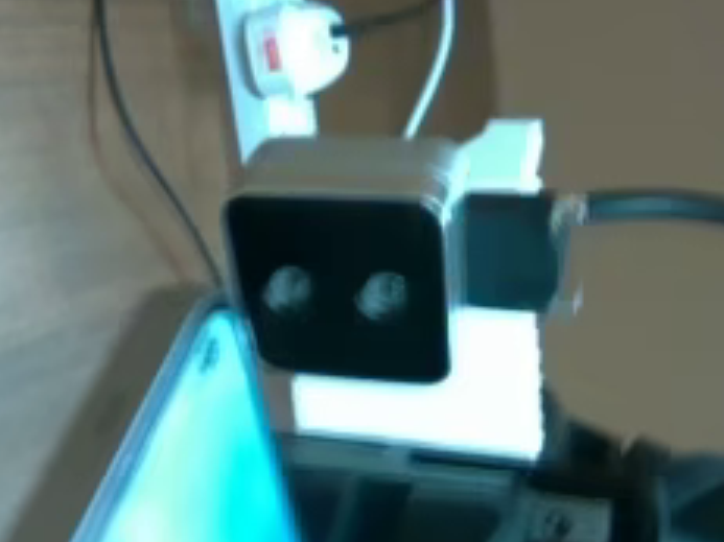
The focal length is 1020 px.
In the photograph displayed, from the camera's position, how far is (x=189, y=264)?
556 mm

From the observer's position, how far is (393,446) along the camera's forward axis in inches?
8.09

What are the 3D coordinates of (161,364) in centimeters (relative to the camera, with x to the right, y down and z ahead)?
(-1.8, 0.8, 8.9)

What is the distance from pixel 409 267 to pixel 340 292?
1.4 centimetres

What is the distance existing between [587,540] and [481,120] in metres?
0.746

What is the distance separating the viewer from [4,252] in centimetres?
44.0

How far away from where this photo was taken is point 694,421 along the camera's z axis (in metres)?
0.940

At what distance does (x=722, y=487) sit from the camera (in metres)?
0.264

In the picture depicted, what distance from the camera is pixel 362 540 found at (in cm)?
17.6

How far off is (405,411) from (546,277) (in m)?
0.040

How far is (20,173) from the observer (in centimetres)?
45.0

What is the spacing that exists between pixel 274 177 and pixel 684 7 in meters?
0.763

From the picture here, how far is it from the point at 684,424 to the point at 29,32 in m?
0.702

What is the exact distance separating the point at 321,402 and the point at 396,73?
60.1 cm

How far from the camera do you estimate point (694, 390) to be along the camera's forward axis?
935 mm

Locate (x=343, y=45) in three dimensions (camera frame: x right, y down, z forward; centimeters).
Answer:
(-1.3, -13.0, 60.0)

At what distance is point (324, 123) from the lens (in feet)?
2.243

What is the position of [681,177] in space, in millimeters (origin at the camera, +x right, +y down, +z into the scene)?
(268, -78, 897)
